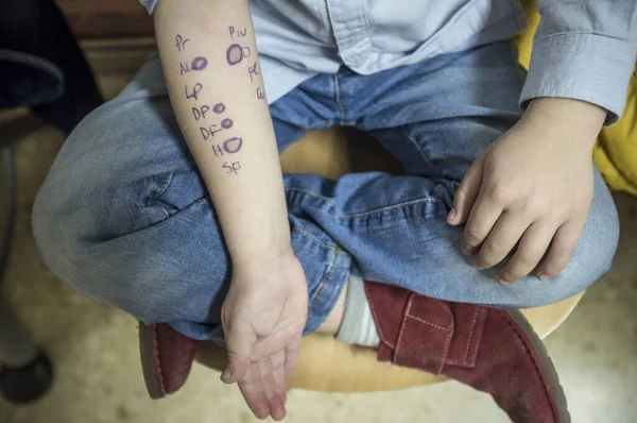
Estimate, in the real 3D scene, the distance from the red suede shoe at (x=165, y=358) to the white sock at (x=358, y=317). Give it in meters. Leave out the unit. 0.163
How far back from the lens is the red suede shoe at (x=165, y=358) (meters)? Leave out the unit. 0.689
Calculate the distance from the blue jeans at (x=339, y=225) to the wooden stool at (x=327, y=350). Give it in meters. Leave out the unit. 0.105
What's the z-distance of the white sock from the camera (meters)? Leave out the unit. 0.665
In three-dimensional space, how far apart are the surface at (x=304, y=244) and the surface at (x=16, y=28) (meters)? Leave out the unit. 0.330
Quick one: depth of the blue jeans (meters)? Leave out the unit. 0.649
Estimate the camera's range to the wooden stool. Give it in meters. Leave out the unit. 0.678
